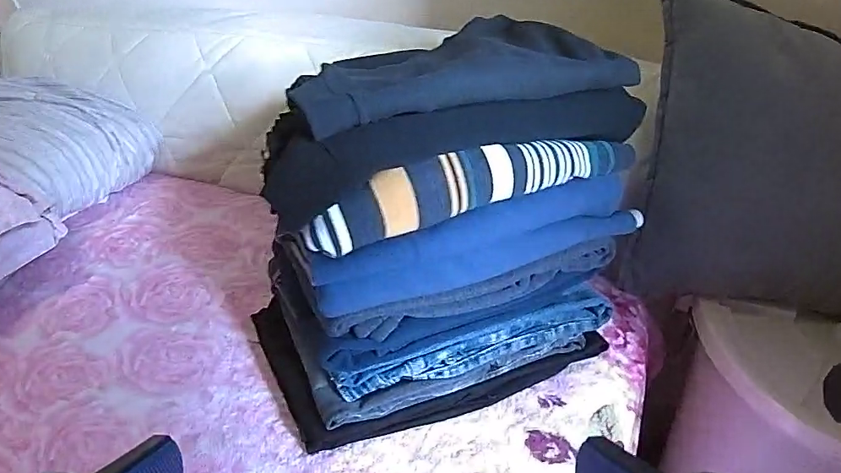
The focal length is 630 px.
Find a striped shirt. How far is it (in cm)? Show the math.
Pixel: (461, 190)
Edge pixels: (455, 151), (472, 209)
Size in the image = √((472 − 455)² + (209 − 151)²) = 60 px
True size ≈ 5.0 cm
Distance from the camera = focal length × true size / size in the image = 630 × 5.0 / 60 = 52.5 cm
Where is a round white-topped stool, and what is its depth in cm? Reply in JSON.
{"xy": [773, 342], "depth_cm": 76.2}
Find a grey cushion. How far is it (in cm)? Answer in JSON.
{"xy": [765, 165], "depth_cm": 70.9}
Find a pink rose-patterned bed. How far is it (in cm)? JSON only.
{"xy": [56, 359], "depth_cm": 76.5}
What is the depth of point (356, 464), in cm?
64.2
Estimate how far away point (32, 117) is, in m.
0.987
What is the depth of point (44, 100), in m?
1.053
